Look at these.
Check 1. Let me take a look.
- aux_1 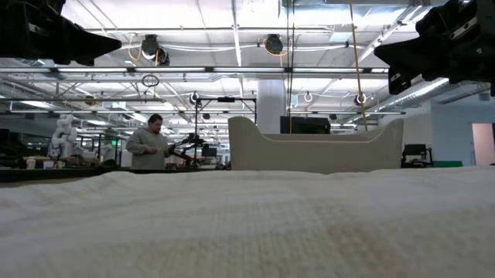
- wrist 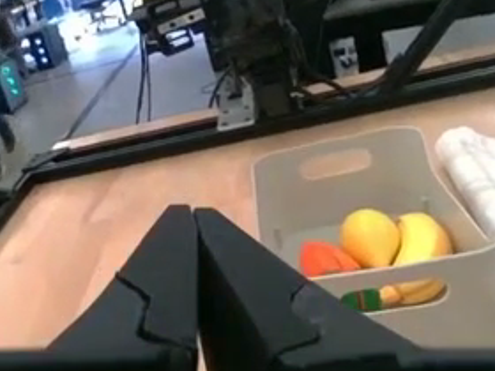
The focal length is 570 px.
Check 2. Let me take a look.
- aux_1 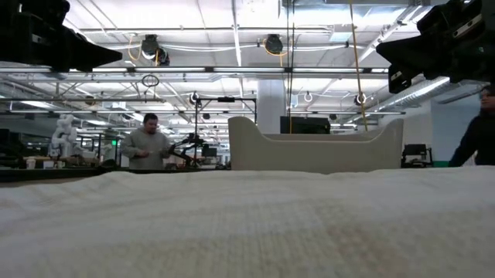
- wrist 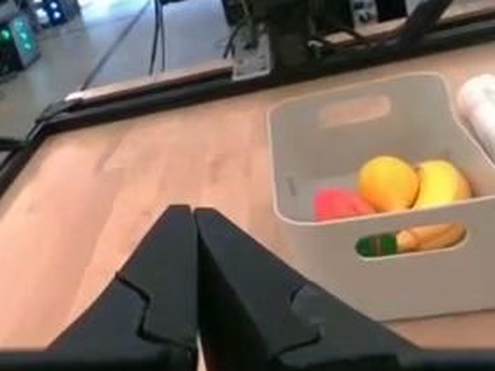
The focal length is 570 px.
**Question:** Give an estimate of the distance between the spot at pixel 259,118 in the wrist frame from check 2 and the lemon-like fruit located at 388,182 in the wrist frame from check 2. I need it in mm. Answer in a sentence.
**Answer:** A straight line from the spot at pixel 259,118 in the wrist frame from check 2 to the lemon-like fruit located at 388,182 in the wrist frame from check 2 would be 266 millimetres long.

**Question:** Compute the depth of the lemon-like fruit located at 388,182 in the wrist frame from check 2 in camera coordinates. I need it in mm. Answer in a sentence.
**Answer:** The depth of the lemon-like fruit located at 388,182 in the wrist frame from check 2 is 437 millimetres.

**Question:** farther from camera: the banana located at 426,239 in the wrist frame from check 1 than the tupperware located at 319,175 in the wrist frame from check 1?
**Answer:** No

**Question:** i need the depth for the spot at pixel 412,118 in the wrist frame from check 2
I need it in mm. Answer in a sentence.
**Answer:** The depth at the spot at pixel 412,118 in the wrist frame from check 2 is 503 millimetres.

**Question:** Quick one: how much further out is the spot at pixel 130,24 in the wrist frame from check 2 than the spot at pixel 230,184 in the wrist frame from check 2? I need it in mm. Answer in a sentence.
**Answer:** The depth of the spot at pixel 130,24 in the wrist frame from check 2 exceeds that of the spot at pixel 230,184 in the wrist frame from check 2 by 4085 millimetres.

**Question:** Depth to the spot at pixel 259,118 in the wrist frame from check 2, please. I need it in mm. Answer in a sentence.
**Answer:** The distance between the lens and the spot at pixel 259,118 in the wrist frame from check 2 is 677 millimetres.

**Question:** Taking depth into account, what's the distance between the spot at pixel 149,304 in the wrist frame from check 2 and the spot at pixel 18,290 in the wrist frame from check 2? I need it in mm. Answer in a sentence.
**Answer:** Between the spot at pixel 149,304 in the wrist frame from check 2 and the spot at pixel 18,290 in the wrist frame from check 2, the distance is 448 millimetres.

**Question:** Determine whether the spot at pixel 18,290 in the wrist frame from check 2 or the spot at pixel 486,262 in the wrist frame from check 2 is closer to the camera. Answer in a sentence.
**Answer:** Of the spot at pixel 18,290 in the wrist frame from check 2 and the spot at pixel 486,262 in the wrist frame from check 2, the one in front from the camera's view is the spot at pixel 486,262 in the wrist frame from check 2.

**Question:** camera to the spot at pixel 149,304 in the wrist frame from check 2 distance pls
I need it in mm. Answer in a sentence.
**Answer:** Seen from the camera, the spot at pixel 149,304 in the wrist frame from check 2 lies at a depth of 68 millimetres.

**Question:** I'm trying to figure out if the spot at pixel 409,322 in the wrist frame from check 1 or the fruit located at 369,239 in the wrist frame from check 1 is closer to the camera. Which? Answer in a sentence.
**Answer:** Between the spot at pixel 409,322 in the wrist frame from check 1 and the fruit located at 369,239 in the wrist frame from check 1, the one more in the foreground is the spot at pixel 409,322 in the wrist frame from check 1.

